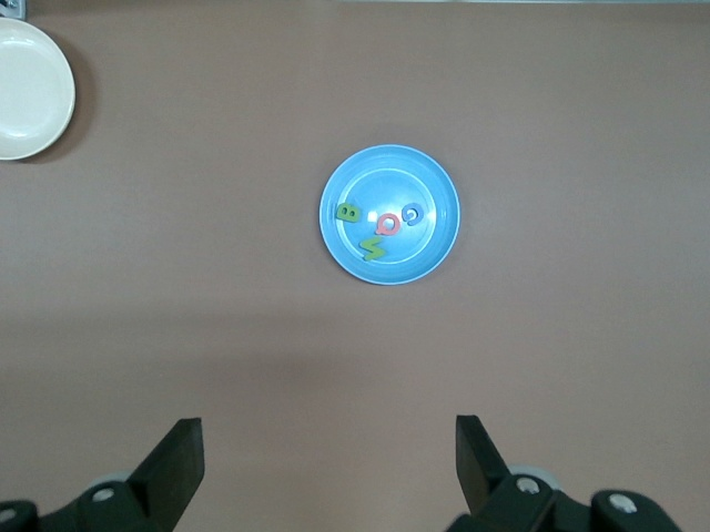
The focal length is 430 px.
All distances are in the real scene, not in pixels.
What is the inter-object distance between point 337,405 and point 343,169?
348mm

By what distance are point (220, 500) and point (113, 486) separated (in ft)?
2.10

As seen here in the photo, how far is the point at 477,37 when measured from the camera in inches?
24.46

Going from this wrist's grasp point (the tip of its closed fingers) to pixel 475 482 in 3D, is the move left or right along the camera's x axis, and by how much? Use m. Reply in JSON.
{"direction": "right", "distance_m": 0.044}

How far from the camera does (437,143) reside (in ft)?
2.06

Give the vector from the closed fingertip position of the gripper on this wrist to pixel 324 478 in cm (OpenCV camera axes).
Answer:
(-3.9, 25.9, 48.3)

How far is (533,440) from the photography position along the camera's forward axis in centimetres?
63.9

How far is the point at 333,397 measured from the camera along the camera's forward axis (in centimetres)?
64.3

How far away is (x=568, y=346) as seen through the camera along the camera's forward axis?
2.077ft

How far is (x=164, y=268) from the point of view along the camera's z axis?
2.102 ft

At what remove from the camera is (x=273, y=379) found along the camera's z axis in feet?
2.11

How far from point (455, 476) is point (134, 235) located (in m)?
0.60

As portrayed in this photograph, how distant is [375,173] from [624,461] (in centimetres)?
56.8

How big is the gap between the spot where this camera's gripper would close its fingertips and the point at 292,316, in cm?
48.4

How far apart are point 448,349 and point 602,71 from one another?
46.5cm

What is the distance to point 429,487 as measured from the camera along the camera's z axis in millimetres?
644

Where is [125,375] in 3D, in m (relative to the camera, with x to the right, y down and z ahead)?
(-0.352, 0.163, 0.648)

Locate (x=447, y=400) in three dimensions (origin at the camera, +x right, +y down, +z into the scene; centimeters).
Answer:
(13.4, 19.8, 63.9)

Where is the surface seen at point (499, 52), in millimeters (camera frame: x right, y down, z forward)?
(207, -314, 621)

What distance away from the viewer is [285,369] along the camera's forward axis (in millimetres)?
643

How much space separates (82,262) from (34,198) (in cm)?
11.9

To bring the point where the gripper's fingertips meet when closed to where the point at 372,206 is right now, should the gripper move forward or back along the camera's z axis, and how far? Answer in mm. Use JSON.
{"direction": "forward", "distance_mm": 463}
